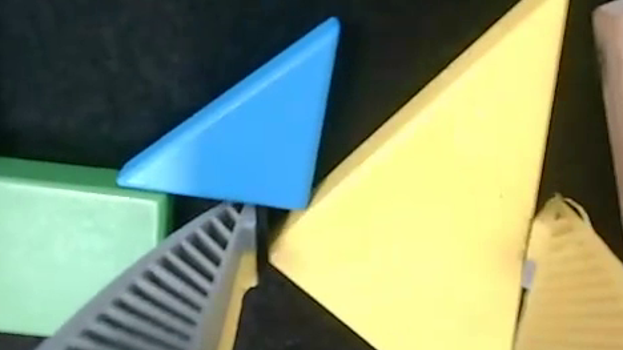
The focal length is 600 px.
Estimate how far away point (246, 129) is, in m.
0.097
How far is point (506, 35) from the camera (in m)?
0.093
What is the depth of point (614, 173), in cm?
10.8
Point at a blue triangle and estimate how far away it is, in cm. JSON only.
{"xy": [245, 129], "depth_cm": 9.7}
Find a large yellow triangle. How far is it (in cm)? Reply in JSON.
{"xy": [430, 244], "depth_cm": 10.8}
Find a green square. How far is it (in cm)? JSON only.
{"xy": [64, 234], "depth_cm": 10.5}
